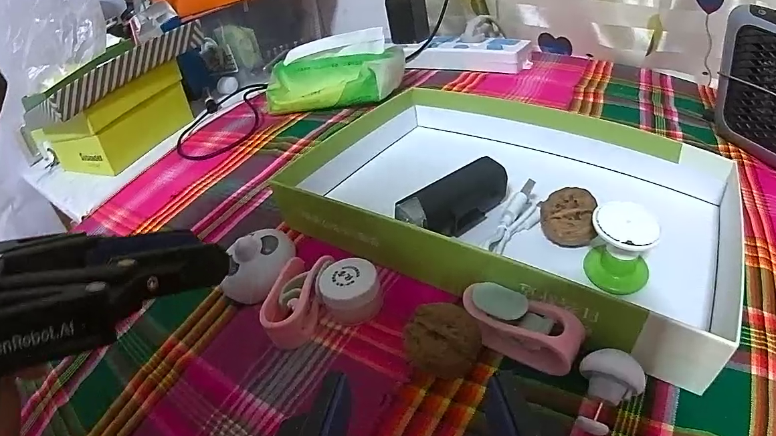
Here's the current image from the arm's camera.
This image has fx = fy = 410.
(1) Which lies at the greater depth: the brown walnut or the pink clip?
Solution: The pink clip.
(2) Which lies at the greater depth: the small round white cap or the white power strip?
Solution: The white power strip.
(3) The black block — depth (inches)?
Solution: Approximately 8.0 in.
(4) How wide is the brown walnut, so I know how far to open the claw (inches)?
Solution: Approximately 1.2 in.
